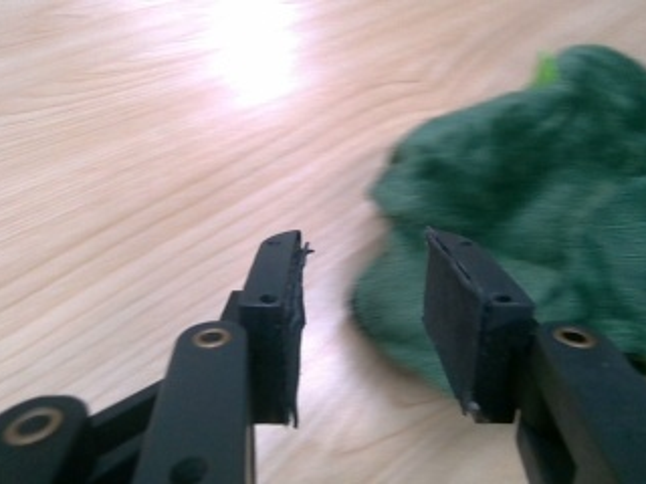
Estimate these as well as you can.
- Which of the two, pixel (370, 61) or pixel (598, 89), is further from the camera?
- That's pixel (370, 61).
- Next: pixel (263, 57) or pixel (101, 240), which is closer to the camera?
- Pixel (101, 240) is in front.
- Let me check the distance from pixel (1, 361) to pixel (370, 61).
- 24.1cm or so.
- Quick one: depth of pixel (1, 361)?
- Close to 15.6cm.
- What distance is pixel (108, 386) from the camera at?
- I'd say 15.5cm.
